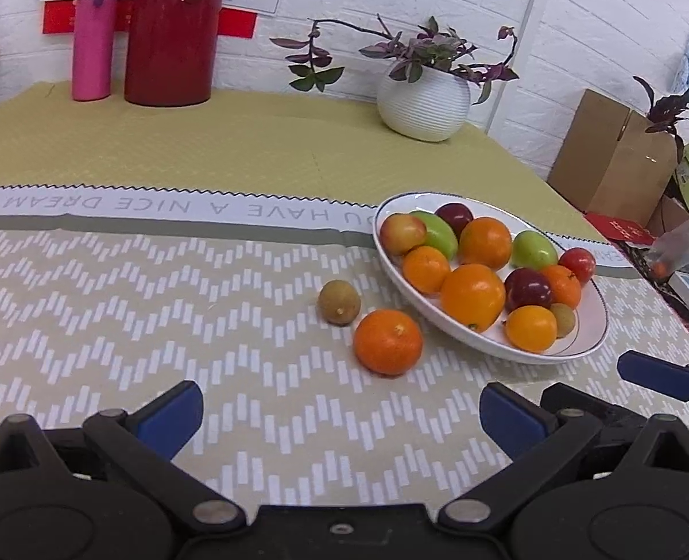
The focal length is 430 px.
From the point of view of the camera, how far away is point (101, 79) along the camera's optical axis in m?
0.500

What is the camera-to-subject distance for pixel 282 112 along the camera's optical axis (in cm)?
58.2

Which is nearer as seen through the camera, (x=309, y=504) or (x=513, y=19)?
(x=309, y=504)

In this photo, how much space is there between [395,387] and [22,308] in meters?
0.229

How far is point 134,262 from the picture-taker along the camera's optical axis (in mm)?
262

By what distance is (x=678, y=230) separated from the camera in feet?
2.104

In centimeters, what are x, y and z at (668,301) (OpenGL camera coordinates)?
(57.3, -3.6, -59.5)

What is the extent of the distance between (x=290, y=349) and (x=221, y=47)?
57.5cm

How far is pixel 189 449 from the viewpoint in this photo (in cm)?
17.5

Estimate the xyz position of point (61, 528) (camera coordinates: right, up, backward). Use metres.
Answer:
(-0.043, -0.037, -0.046)

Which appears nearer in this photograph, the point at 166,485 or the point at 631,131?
the point at 166,485

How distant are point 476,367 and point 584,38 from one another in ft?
2.692

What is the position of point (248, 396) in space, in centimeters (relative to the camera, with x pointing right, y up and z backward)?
(-4.8, -5.9, -20.7)

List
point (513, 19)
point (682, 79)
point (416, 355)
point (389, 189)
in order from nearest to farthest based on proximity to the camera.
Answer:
point (416, 355)
point (389, 189)
point (513, 19)
point (682, 79)

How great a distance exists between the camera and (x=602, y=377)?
0.280 meters

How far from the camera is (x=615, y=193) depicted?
77.1cm

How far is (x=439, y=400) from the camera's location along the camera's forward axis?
0.765 feet

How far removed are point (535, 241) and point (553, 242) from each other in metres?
0.040

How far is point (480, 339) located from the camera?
0.762 ft

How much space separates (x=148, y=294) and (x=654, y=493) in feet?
0.852

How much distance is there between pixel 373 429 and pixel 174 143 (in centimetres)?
36.9

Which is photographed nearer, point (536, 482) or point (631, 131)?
point (536, 482)

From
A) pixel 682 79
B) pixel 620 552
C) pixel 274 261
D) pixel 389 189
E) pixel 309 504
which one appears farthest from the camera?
pixel 682 79
